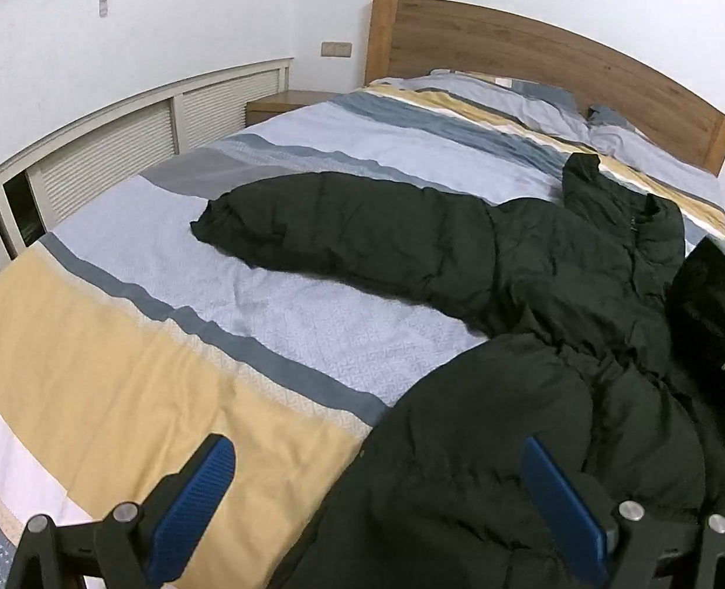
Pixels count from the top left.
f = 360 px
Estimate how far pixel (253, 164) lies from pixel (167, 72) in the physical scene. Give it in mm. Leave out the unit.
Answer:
912
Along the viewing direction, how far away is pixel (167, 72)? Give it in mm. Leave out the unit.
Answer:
986
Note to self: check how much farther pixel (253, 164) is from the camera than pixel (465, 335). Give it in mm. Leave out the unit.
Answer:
240
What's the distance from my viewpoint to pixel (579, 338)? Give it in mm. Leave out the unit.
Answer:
259
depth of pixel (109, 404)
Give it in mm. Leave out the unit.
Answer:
220
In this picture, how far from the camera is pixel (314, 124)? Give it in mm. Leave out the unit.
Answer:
740
